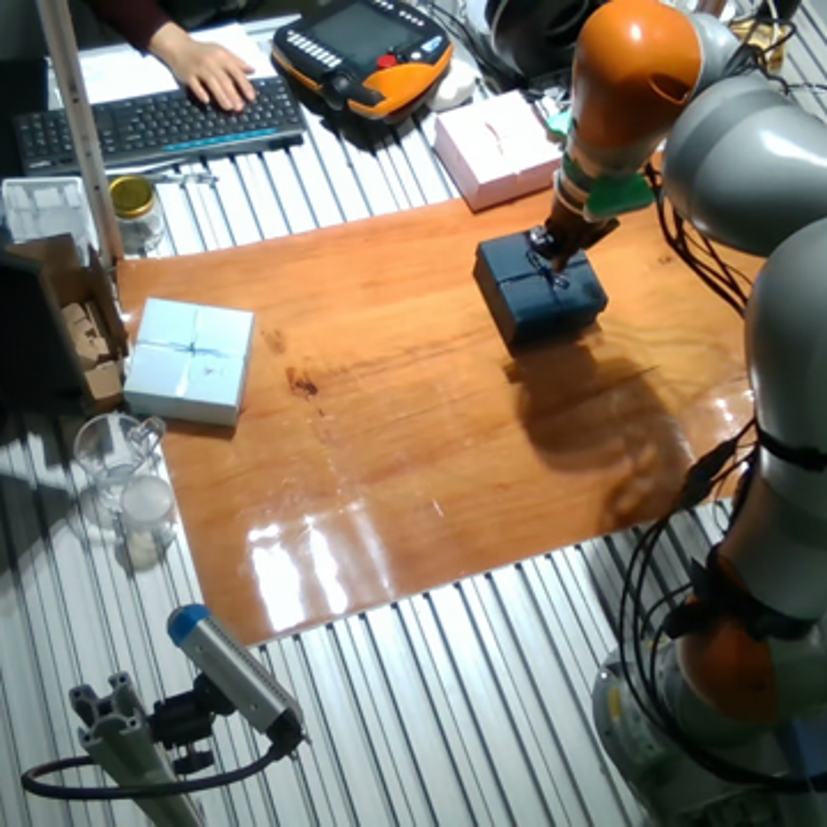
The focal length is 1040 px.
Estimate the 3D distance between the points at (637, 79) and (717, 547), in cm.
45.6
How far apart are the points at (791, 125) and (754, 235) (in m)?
0.095
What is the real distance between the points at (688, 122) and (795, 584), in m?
0.417
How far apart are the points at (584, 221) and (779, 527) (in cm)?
50.3
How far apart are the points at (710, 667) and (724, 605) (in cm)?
6.2
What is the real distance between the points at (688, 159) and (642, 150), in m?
0.206
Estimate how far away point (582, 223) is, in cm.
127.0
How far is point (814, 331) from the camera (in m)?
0.753
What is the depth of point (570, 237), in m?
1.320
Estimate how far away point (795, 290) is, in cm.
76.2
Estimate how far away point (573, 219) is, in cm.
127.0
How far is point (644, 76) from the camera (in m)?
1.009
